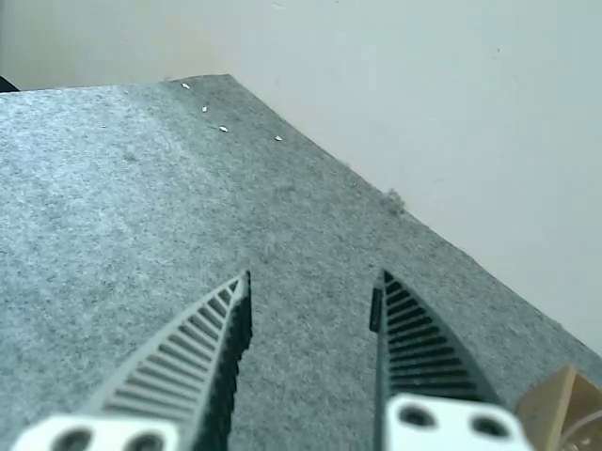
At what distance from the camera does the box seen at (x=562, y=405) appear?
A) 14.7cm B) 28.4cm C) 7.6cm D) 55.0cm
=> B)
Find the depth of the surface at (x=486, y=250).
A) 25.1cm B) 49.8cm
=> B)
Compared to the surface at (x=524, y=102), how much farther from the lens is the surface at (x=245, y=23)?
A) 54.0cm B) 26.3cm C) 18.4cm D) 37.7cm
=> C)
